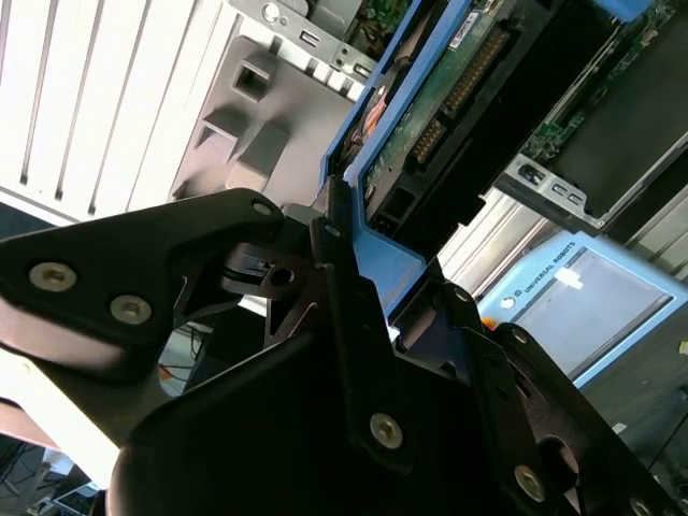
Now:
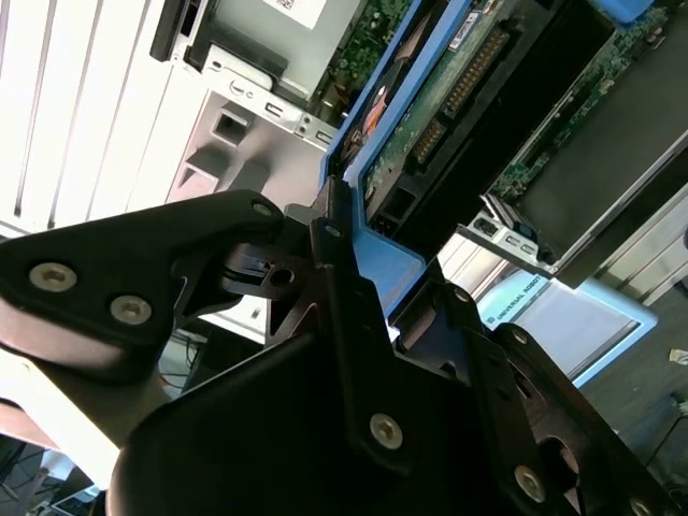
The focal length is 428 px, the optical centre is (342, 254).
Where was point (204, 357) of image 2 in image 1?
[210, 347]
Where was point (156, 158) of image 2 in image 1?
[170, 120]
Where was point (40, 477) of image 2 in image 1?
[42, 472]
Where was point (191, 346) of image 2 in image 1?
[196, 338]
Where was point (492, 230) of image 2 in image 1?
[539, 177]
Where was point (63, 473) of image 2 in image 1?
[65, 468]
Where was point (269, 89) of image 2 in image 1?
[305, 15]
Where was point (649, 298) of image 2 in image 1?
[682, 272]
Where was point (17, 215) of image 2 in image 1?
[23, 183]
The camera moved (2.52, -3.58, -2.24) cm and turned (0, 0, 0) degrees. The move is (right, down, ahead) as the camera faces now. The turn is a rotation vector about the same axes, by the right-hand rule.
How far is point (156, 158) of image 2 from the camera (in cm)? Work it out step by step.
In image 1: (170, 120)
Lens distortion: small
Without the rotation = (170, 120) rotated by (0, 0, 0) degrees = (170, 120)
Disparity in y = 120 - 158 = -38 px
Pixels from centre = 120 - 254 = -134 px
Depth = (focal length * move down - pixels from centre * move ahead) / disparity = (428 * (-3.58) - (-134) * (-2.24)) / (-38) = (-1532.24 - 300.16) / (-38) = -1832.4 / (-38) = 48.2 cm
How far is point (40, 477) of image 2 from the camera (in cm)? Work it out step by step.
In image 1: (42, 472)
Lens distortion: small
Without the rotation = (42, 472) rotated by (0, 0, 0) degrees = (42, 472)
Disparity in y = 472 - 477 = -5 px, too small to triangulate
Depth ~ 204.0 cm
